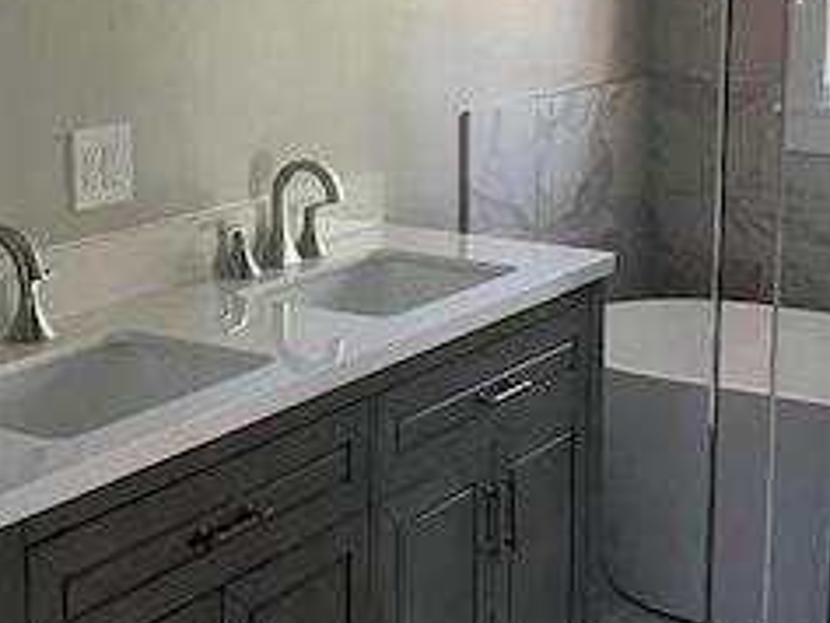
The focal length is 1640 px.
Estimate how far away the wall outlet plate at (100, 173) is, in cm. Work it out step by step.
Opposite edges: (100, 125), (100, 209)
Physical size: about 13.1 cm
Apparent size = 209 - 125 = 84 px
Depth = focal length * physical size / apparent size = 1640 * 13.1 / 84 = 255.8 cm
